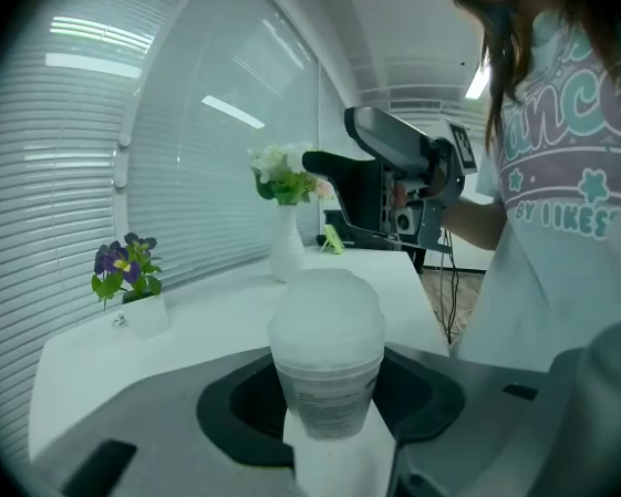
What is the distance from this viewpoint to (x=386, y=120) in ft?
0.32

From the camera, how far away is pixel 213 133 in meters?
0.47

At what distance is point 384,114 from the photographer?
3.73 inches

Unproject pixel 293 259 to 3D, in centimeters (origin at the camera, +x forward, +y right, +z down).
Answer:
(43.4, -4.3, 2.9)

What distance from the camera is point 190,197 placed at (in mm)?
445

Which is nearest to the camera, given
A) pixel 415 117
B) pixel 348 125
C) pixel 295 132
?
pixel 348 125

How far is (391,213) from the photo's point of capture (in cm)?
19.2

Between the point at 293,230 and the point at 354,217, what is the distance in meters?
0.25

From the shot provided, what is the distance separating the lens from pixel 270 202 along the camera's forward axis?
0.77 meters

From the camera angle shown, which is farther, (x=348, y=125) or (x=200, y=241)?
(x=200, y=241)

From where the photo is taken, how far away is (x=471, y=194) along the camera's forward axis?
2259 millimetres

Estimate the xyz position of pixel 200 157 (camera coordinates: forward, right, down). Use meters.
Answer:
(0.452, -0.345, -0.288)

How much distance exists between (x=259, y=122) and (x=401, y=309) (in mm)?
863

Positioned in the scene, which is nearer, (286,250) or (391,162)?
(391,162)

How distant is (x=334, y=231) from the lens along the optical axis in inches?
33.40

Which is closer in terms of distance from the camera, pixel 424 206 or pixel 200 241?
pixel 424 206

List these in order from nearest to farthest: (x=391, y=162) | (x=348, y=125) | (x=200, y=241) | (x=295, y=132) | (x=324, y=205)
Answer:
1. (x=348, y=125)
2. (x=391, y=162)
3. (x=200, y=241)
4. (x=295, y=132)
5. (x=324, y=205)

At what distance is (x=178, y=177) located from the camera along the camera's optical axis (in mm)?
402

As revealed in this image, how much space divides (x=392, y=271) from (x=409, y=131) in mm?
478

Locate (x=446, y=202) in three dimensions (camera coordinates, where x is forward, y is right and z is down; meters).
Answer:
(0.138, 0.138, -0.051)

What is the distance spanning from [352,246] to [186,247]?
0.79 m

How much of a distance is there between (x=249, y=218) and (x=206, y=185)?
216mm

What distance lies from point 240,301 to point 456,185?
397mm
